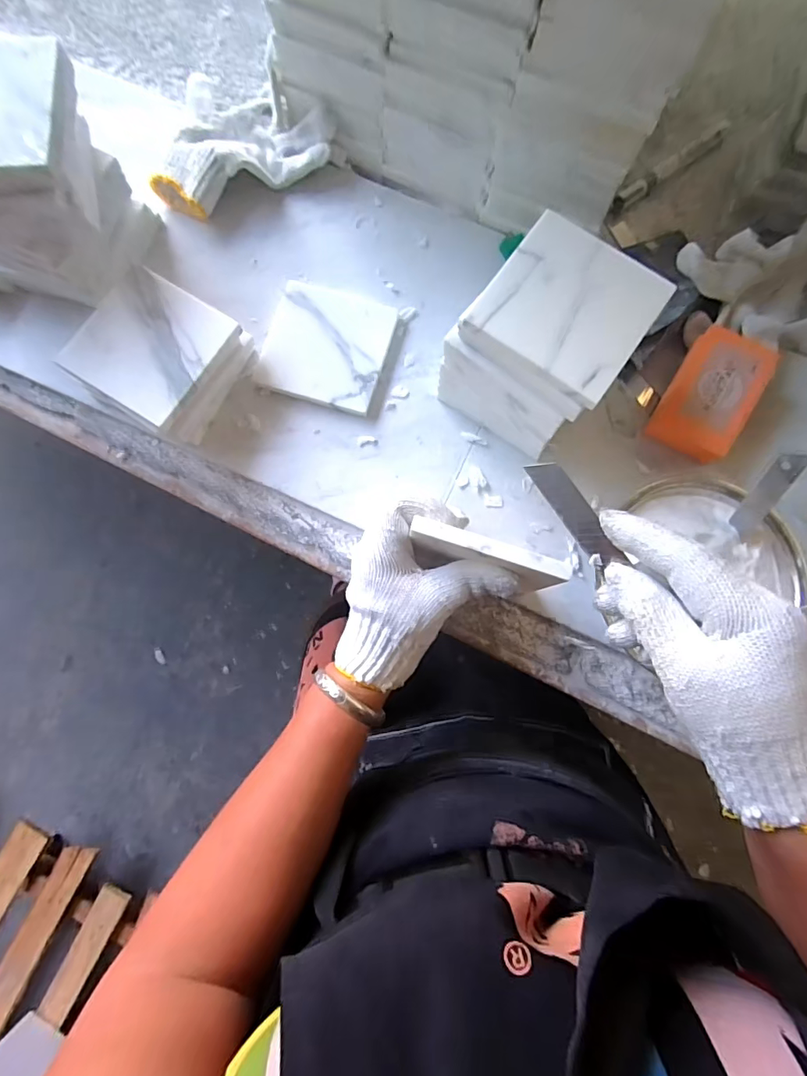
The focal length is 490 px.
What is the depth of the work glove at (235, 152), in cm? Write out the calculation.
Opposite edges: (152, 189), (330, 120)
Actual size: about 17.3 cm
Apparent size = sqrt((330 - 152)^2 + (189 - 120)^2) = 191 px
Depth = focal length * actual size / apparent size = 490 * 17.3 / 191 = 44.4 cm
